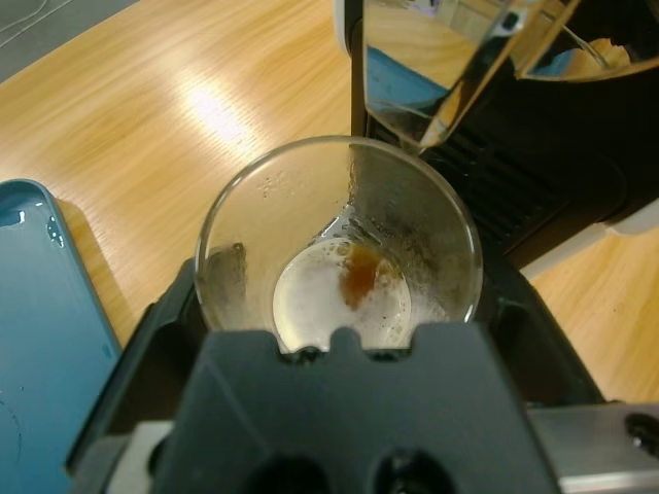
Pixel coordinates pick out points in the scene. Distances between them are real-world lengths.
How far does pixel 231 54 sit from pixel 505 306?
0.970 ft

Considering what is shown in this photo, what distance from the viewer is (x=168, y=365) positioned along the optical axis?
0.081m

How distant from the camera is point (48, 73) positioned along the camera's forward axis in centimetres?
25.6

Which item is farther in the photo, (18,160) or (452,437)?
(18,160)

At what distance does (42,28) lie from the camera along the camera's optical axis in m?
1.475

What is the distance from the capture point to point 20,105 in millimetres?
244

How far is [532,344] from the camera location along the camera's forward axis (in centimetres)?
7.7

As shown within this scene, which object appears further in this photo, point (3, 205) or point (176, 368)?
point (3, 205)

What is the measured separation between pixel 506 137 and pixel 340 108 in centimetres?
18.9

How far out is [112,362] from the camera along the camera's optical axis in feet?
0.558

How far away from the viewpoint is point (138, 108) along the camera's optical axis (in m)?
0.240

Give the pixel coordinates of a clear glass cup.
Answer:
[340, 241]

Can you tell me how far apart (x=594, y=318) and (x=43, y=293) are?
33.2cm

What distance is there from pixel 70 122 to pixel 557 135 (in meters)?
0.319

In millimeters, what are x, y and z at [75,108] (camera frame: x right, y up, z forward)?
(-209, 127, 240)

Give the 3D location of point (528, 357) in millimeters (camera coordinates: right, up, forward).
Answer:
(50, -24, 79)

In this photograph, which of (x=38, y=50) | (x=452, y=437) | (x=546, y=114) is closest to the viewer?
(x=452, y=437)

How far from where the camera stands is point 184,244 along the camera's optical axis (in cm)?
19.8
